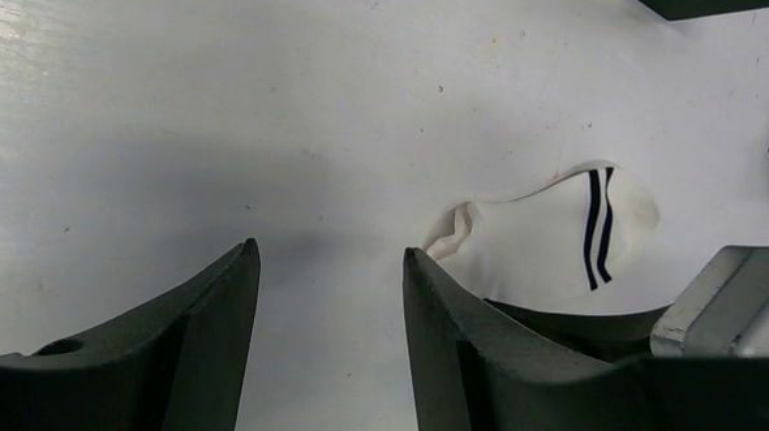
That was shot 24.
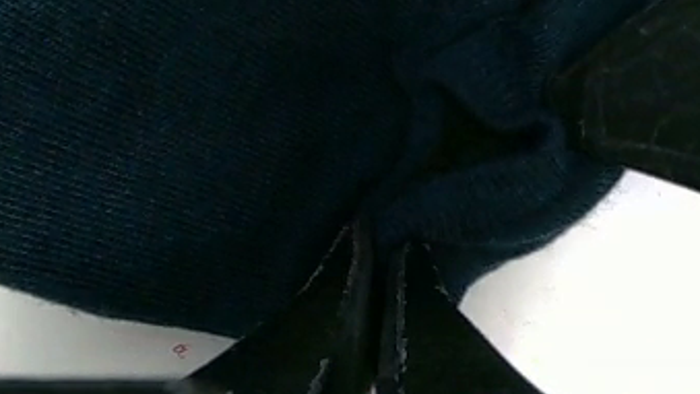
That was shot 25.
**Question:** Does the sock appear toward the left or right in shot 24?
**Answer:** right

